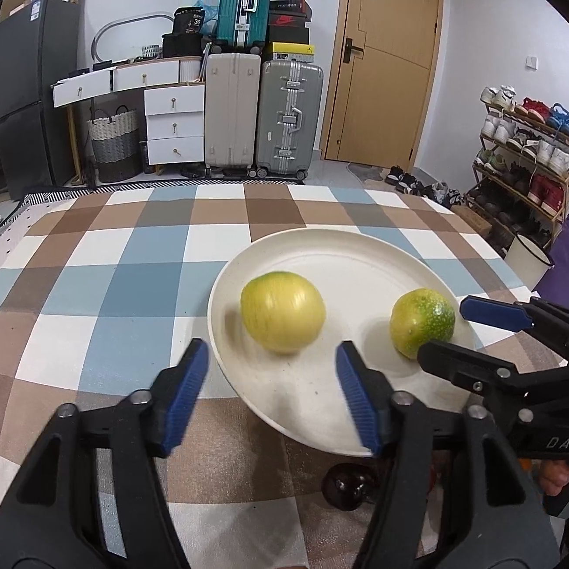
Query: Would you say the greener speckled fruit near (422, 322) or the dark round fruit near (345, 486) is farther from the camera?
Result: greener speckled fruit
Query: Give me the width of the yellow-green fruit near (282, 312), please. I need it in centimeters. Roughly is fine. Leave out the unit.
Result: 4
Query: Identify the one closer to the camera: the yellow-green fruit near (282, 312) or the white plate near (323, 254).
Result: yellow-green fruit
